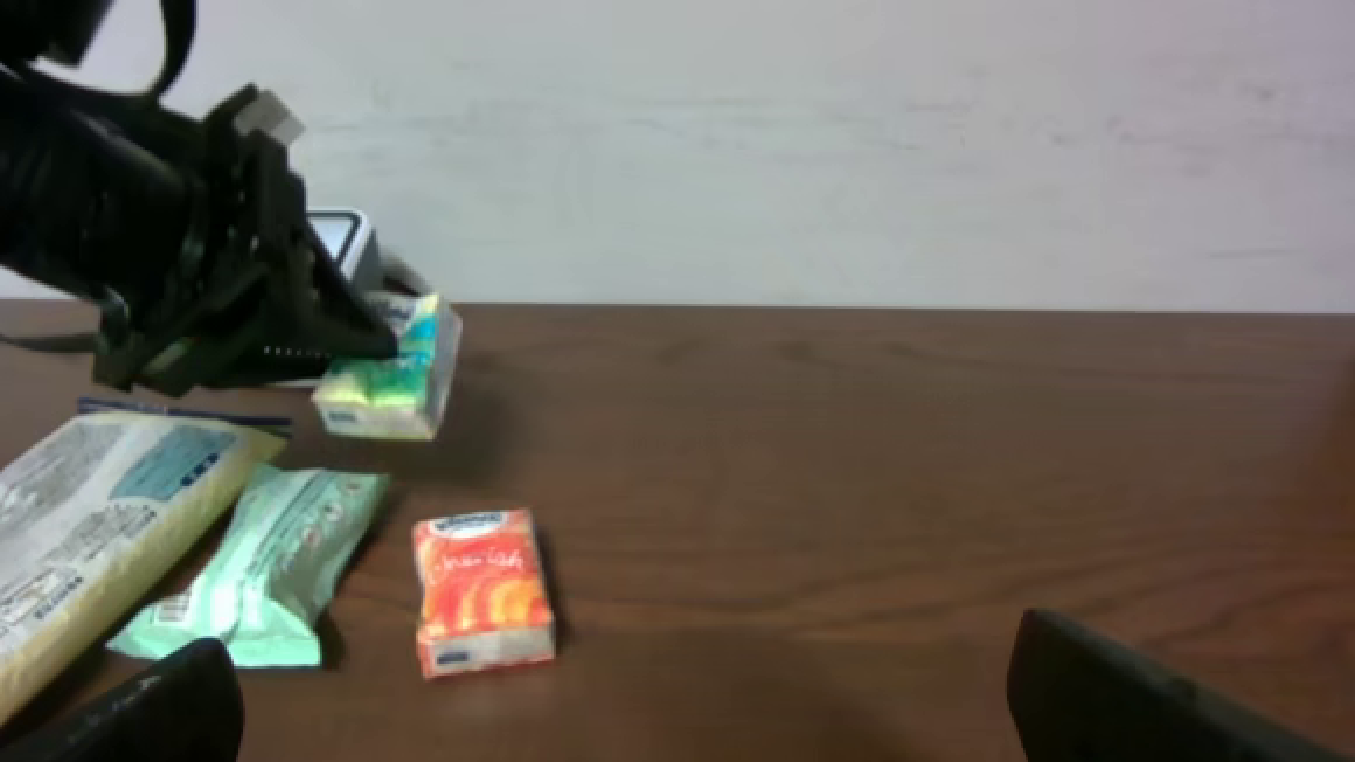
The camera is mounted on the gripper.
Q: How far should the jaws open to grab the orange tissue pack?
A: 1.8 in
